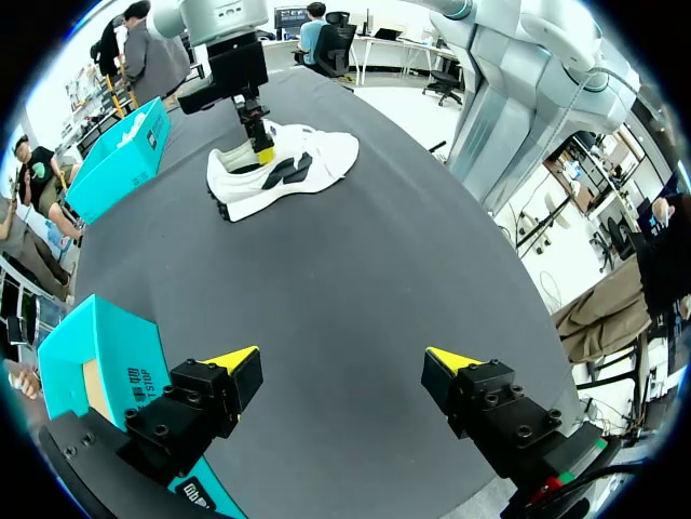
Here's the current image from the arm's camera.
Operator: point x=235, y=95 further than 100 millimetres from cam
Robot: Yes
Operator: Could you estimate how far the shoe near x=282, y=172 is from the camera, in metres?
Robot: Somewhere near 0.337 metres.
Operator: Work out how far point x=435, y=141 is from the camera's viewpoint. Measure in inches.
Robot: It's 71.3 inches away.
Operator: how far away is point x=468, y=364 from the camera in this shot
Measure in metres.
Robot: The depth is 0.083 metres.
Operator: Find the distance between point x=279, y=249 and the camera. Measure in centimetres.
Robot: Around 34.0 centimetres.
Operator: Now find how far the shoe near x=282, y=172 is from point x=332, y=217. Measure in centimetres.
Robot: That's roughly 11.2 centimetres.
